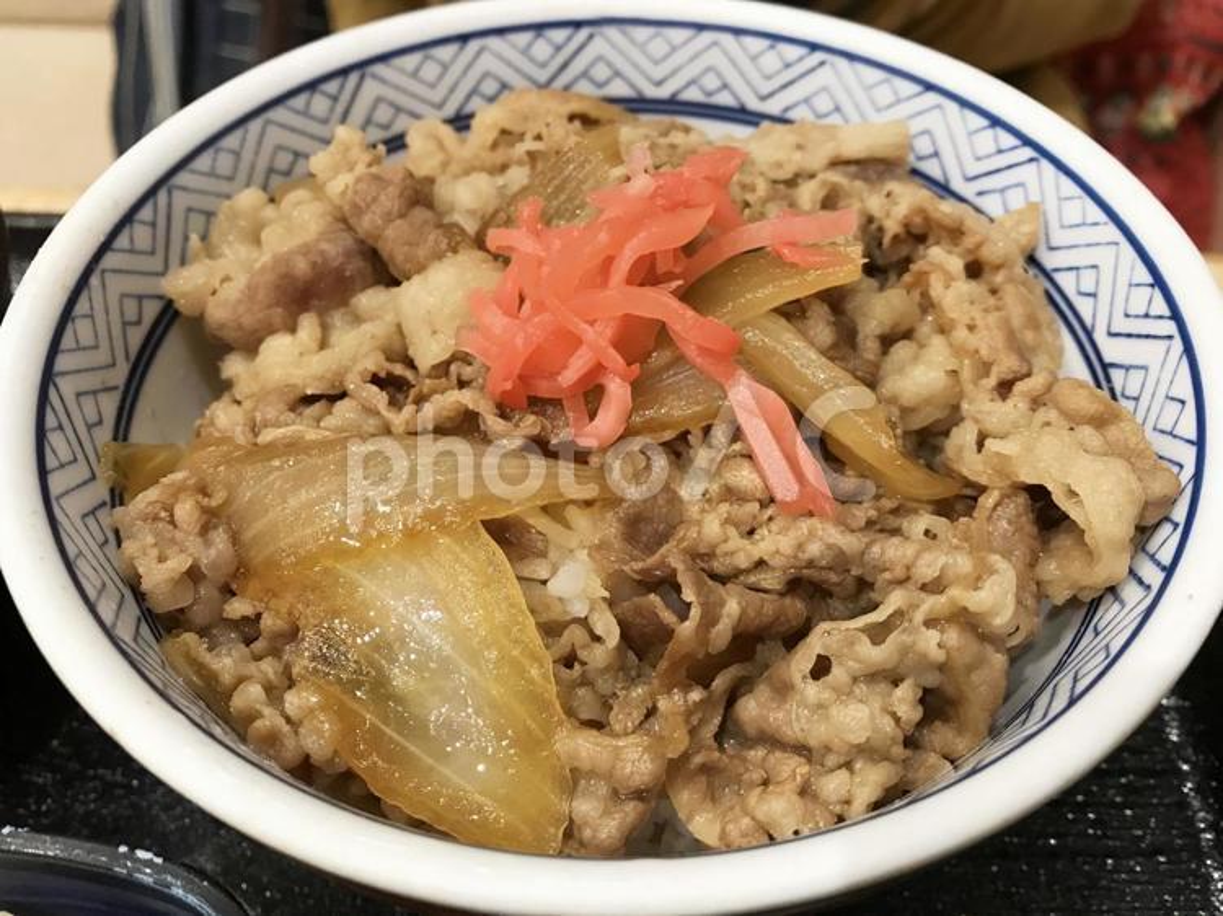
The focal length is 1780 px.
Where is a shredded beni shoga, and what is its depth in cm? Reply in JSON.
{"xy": [640, 292], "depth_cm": 22.6}
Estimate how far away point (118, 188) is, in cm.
24.8
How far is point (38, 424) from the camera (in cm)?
22.3
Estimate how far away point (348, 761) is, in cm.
21.3
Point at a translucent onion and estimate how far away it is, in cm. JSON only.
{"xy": [374, 488], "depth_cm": 21.9}
